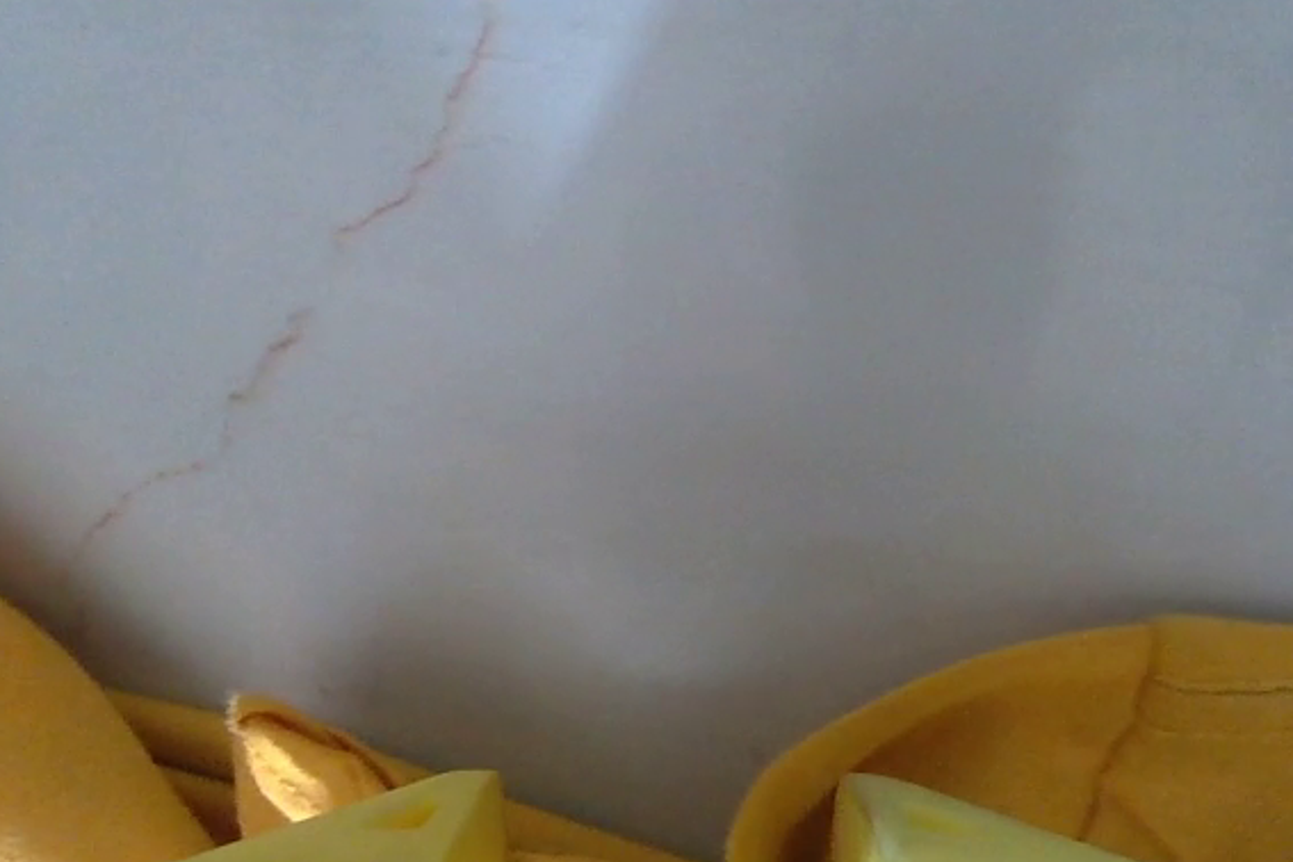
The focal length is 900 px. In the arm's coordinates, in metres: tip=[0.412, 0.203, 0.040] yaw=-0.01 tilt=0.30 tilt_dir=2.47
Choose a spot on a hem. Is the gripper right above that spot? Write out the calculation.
Hem: at (755, 860)
Where the gripper would land: (713, 703)
Offset right in the picture ≈ 0.009 m
Offset up in the picture ≈ -0.006 m
Picture right, in the arm's axes = (cos(yaw), sin(yaw)) = (cos(-0.01), sin(-0.01)) = (1.000, -0.010)
Picture up, in the arm's axes = (-sin(yaw), cos(yaw)) = (0.010, 1.000)
Move = offset right · picture right + offset up · picture up = 0.009 · (1.000, -0.010) + (-0.006) · (0.010, 1.000) = (0.009, -0.006) m
Target = tip + move = (0.412, 0.203) + (0.009, -0.006) = (0.421, 0.197) m
Distance to move = √(0.009² + (-0.006)²) = 0.011 m
Lined up (within 0.02 m)? 0.011 < 0.02, so yes
